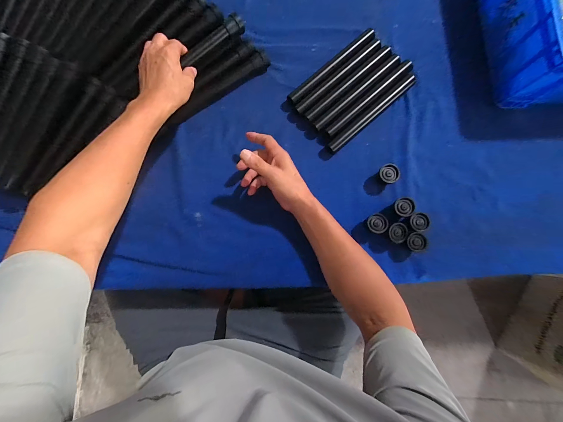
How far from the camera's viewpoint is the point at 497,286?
3.424 feet

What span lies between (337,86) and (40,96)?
54.7 cm

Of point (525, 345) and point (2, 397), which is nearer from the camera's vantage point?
point (2, 397)

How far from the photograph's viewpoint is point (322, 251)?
40.3 cm

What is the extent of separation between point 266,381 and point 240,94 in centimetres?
50.6

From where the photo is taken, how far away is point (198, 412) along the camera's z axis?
0.24m

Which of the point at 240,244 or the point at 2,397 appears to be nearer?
the point at 2,397

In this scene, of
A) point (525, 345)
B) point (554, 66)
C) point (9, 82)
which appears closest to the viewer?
point (554, 66)

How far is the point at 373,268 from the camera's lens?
38.4cm

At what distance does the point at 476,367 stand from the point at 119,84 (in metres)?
1.59

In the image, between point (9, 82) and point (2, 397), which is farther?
point (9, 82)

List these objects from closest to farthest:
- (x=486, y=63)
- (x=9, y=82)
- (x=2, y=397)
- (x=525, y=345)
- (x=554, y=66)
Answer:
(x=2, y=397) < (x=554, y=66) < (x=9, y=82) < (x=486, y=63) < (x=525, y=345)

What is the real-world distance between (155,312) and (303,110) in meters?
0.52

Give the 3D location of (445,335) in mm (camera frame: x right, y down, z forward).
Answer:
(731, 555, 1054)

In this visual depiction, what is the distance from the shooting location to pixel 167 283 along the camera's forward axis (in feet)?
1.46

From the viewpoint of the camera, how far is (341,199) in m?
0.46

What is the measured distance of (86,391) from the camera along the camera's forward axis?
39.66 inches

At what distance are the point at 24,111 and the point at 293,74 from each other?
50.3 centimetres

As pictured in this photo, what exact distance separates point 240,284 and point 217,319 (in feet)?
0.45

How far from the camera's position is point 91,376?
102.0 cm

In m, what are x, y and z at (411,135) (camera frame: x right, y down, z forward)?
(0.255, -0.149, 0.465)

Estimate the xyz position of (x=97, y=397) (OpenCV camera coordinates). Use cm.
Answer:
(-78.2, 79.2, 100.5)

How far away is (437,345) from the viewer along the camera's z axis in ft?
3.54
